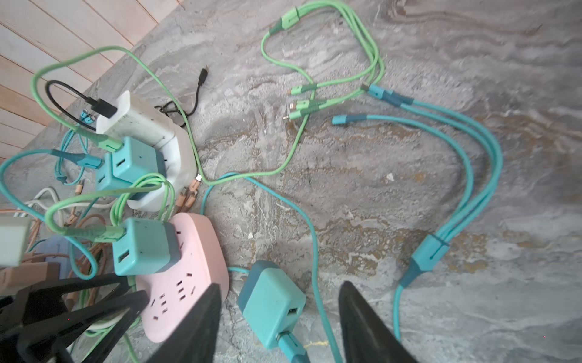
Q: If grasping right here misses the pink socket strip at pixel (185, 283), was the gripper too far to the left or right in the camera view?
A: right
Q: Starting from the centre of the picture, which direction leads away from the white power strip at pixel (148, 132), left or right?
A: right
